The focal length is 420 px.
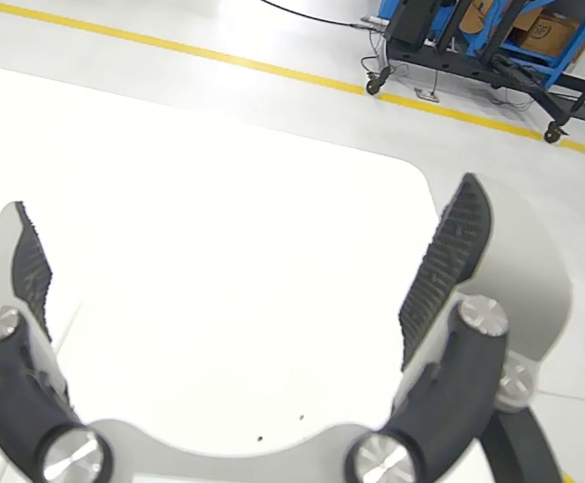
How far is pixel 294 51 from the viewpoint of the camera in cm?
223.3

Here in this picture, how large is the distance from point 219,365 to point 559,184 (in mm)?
2084

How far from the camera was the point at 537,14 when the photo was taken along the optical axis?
222.3cm

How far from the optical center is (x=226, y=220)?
1.294 ft

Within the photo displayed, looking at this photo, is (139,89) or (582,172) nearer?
(139,89)

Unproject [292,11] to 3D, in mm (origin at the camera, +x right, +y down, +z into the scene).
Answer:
(40, -1473, 2575)

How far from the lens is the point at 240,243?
15.16 inches

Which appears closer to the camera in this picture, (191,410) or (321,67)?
(191,410)

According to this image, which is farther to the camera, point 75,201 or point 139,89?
point 139,89

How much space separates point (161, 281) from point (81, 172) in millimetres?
142

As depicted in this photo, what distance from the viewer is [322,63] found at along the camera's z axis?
2.217 m

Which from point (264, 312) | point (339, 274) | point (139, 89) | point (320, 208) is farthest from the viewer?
point (139, 89)

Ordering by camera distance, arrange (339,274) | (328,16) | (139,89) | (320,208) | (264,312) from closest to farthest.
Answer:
(264,312), (339,274), (320,208), (139,89), (328,16)

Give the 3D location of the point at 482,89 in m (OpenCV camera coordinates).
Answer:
(1.077, -0.857, 2.449)

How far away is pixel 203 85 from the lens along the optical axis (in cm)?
181.6

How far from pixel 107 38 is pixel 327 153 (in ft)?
6.105

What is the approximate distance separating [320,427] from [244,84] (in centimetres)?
181.7

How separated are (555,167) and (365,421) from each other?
2139 millimetres

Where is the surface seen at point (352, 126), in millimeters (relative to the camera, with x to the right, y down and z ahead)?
(288, -513, 1894)

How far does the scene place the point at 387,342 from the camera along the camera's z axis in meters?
0.372

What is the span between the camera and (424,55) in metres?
2.160

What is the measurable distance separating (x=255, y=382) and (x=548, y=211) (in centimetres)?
183.6

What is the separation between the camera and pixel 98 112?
0.431 metres
